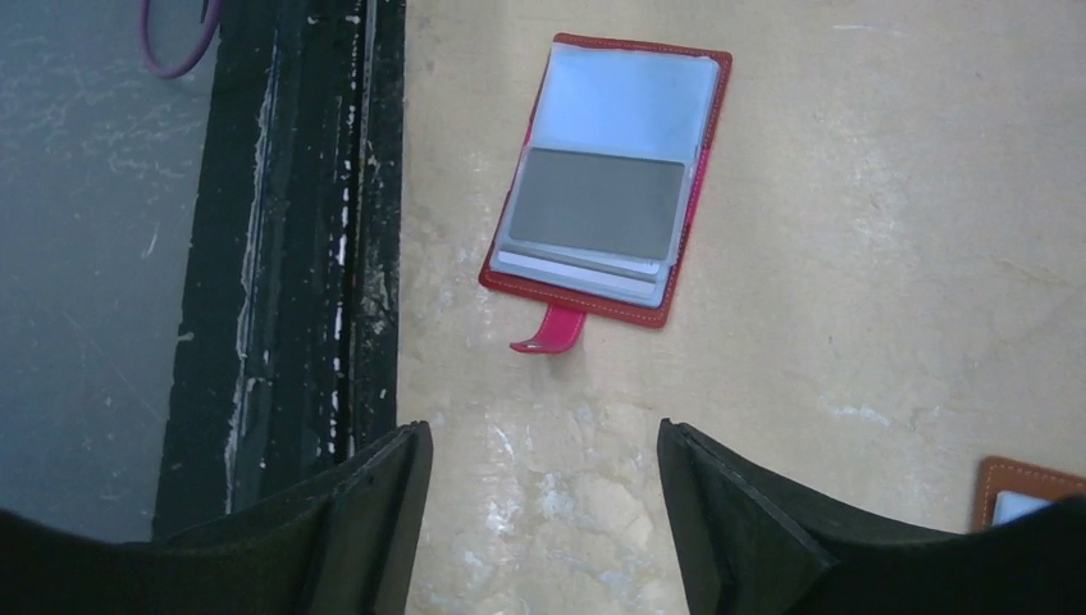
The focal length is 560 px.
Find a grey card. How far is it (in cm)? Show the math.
Position in the image: (597, 201)
Endpoints: (515, 194), (684, 213)
Span in the image = sqrt((684 - 515)^2 + (213 - 194)^2) = 170 px
Real span: about 9.1 cm
Depth = focal length * real span / span in the image = 560 * 9.1 / 170 = 30.0 cm
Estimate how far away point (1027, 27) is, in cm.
27.5
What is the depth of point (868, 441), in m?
0.25
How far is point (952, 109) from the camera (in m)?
0.27
